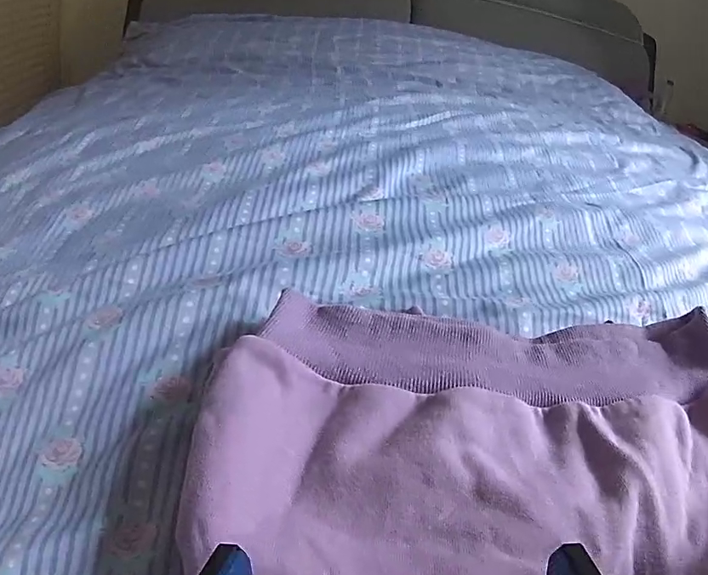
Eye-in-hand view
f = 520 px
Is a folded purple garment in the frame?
Yes
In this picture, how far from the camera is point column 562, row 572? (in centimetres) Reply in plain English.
Estimated at 9.1 cm.
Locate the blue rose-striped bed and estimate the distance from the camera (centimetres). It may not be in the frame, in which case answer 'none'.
column 321, row 197, 44.4 cm
